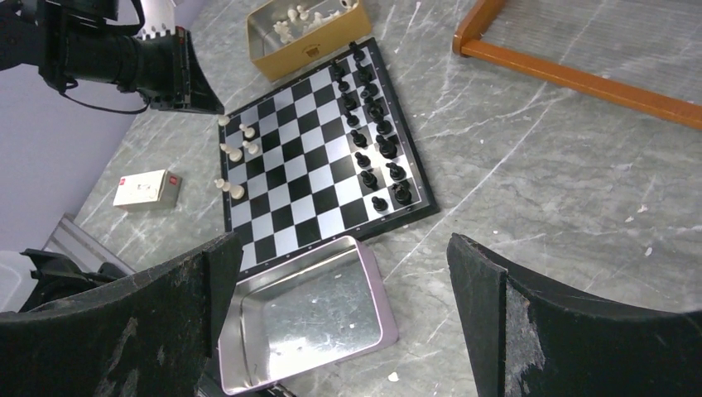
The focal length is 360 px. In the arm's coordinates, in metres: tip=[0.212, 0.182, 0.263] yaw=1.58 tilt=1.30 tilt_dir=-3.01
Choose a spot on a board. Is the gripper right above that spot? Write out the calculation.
Board: pixel (303, 206)
Where the gripper would land: (448, 306)
Error right in the picture ≈ -0.168 m
Error up in the picture ≈ 0.127 m
Picture right, in the arm's axes = (cos(yaw), sin(yaw)) = (cos(1.58), sin(1.58)) = (-0.009, 1.000)
Picture up, in the arm's axes = (-sin(yaw), cos(yaw)) = (-1.000, -0.009)
Move = error right · picture right + error up · picture up = -0.168 · (-0.009, 1.000) + 0.127 · (-1.000, -0.009) = (-0.125, -0.169) m
Goal = tip + move = (0.212, 0.182) + (-0.125, -0.169) = (0.087, 0.013) m
Distance to move = √((-0.125)² + (-0.169)²) = 0.210 m
Lined up (within 0.02 m)? 0.210 ≥ 0.02, so no
